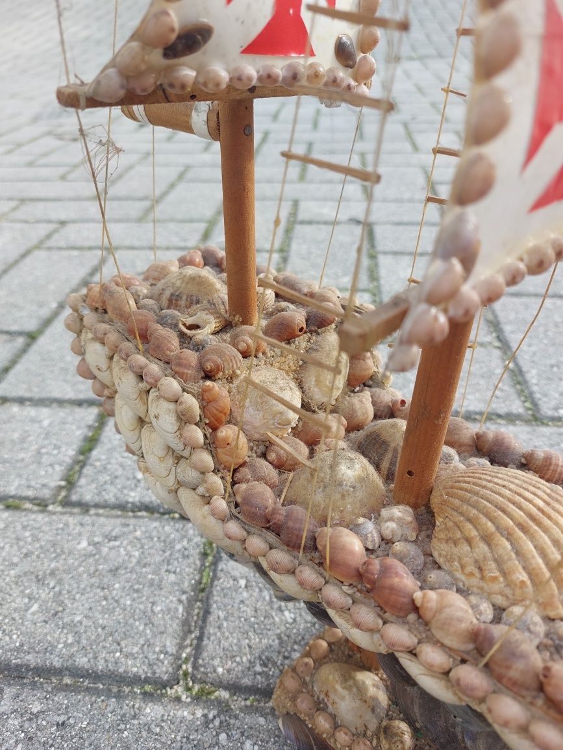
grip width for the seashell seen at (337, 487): 3.3 cm
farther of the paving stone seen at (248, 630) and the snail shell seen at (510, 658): the paving stone
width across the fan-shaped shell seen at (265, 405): 2.8 cm
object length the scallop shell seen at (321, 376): 3.0 cm
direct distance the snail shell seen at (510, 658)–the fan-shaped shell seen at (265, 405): 12.7 cm
